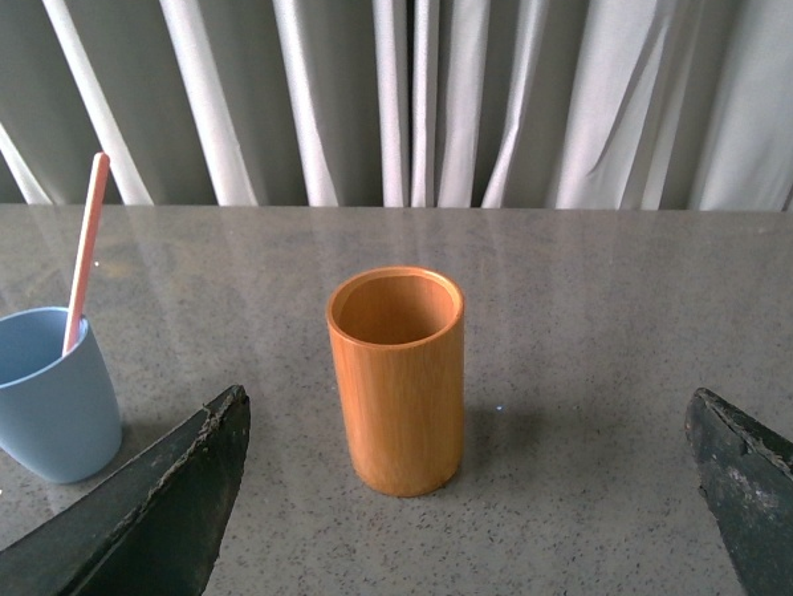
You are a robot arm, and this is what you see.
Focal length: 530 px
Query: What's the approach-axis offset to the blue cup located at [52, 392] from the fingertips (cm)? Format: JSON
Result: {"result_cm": 15.8}
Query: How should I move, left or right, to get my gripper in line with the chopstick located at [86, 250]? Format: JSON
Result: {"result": "left"}
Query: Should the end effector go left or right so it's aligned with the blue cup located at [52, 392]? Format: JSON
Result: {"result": "left"}
